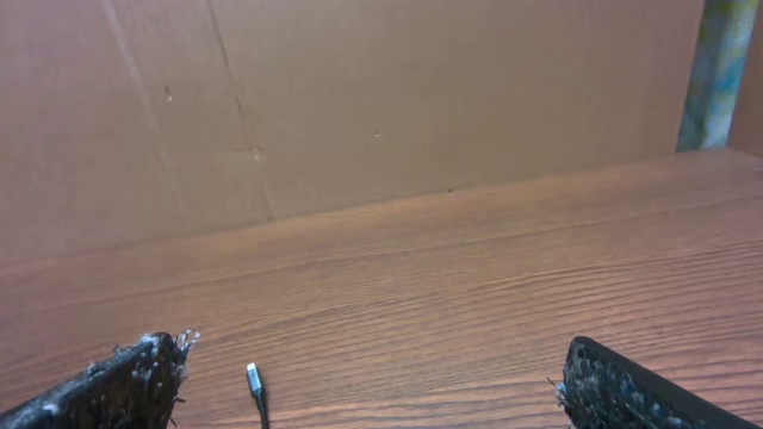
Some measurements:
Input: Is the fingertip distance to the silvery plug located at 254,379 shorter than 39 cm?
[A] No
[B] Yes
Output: [B] Yes
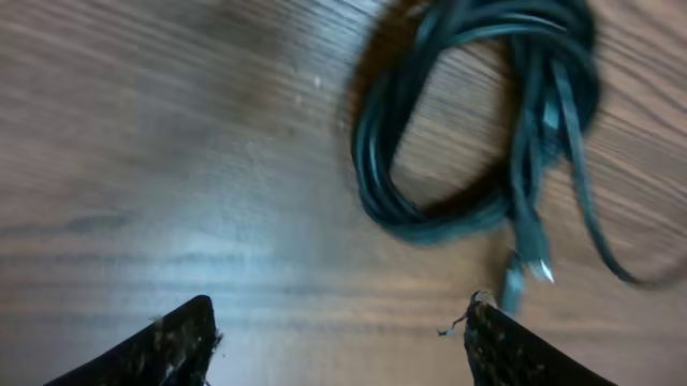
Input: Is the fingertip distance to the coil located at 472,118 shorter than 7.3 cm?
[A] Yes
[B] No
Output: [B] No
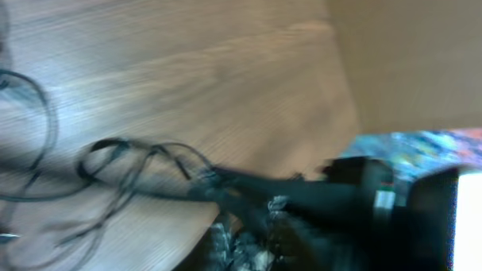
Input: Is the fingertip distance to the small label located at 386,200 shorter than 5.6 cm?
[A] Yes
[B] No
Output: [B] No
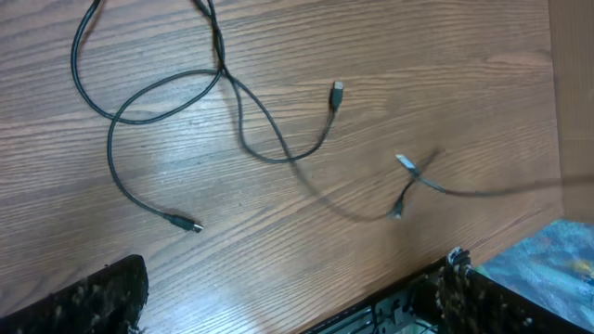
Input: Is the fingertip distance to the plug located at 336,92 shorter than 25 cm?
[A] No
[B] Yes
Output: [A] No
